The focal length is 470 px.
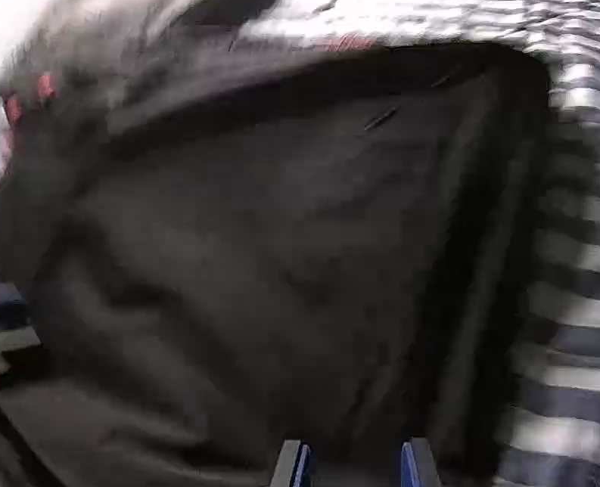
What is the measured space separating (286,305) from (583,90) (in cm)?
16.5

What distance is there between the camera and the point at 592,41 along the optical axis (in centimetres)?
20.3

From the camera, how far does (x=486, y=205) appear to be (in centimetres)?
14.8

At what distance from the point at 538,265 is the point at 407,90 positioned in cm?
8.9

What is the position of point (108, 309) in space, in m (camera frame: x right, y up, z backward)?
(-0.074, -0.023, -0.169)

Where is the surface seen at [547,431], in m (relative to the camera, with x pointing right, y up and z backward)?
(0.068, -0.050, -0.108)

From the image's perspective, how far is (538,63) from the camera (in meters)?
0.17

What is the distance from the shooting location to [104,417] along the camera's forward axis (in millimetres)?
143

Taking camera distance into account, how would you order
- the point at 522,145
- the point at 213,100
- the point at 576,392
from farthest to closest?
the point at 213,100
the point at 522,145
the point at 576,392

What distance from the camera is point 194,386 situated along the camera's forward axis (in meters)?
0.14

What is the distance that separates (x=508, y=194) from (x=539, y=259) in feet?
0.08

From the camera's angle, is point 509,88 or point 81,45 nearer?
point 509,88

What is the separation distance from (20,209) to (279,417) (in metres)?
0.18

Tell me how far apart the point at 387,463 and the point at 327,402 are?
0.02 metres

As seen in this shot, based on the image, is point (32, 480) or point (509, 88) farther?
point (509, 88)

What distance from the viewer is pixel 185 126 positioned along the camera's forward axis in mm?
208

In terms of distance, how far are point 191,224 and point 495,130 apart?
0.12 metres

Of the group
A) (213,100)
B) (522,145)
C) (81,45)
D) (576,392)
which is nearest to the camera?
(576,392)

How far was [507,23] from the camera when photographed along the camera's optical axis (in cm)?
22.7

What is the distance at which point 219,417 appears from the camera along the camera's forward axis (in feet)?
0.43

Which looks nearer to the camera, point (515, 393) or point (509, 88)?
point (515, 393)

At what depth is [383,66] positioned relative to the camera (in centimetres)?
18.7

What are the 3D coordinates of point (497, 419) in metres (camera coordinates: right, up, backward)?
(0.054, -0.048, -0.115)
